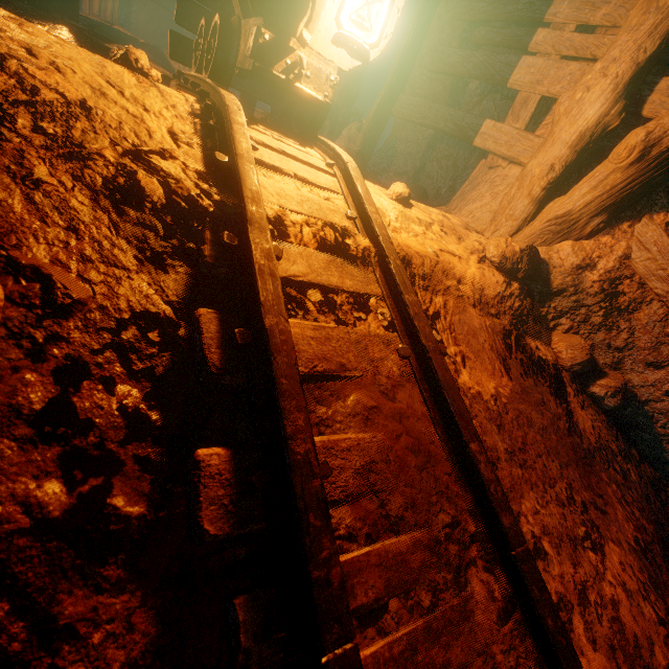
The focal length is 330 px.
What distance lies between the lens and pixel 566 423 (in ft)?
6.66

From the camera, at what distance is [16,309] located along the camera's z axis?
77 cm

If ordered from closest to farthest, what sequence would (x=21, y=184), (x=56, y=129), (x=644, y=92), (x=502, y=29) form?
(x=21, y=184), (x=56, y=129), (x=644, y=92), (x=502, y=29)

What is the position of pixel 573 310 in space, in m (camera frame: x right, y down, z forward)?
(1.80, -0.18, 2.53)

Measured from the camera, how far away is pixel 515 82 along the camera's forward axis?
3074 millimetres

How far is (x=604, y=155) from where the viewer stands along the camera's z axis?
2.70m

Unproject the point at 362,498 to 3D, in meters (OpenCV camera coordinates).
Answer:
(0.08, 0.48, 0.97)

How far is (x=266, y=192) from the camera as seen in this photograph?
153 cm

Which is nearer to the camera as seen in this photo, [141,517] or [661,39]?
[141,517]

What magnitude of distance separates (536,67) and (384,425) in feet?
11.7

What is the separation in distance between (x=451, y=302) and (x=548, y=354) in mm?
1003

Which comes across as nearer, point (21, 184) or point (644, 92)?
point (21, 184)

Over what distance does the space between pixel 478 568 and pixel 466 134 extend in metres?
3.78

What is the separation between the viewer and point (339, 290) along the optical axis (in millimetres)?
1438

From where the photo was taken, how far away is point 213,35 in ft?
6.88

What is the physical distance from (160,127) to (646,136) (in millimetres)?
2714

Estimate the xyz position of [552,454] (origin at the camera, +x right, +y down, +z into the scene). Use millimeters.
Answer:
(1132, 622, 1737)

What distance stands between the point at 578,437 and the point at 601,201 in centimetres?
160

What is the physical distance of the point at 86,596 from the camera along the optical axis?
625 millimetres

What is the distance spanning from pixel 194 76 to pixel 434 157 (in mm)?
3231

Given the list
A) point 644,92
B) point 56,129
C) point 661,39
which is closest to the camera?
point 56,129

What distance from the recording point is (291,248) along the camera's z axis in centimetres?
141

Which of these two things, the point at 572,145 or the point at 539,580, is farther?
the point at 572,145
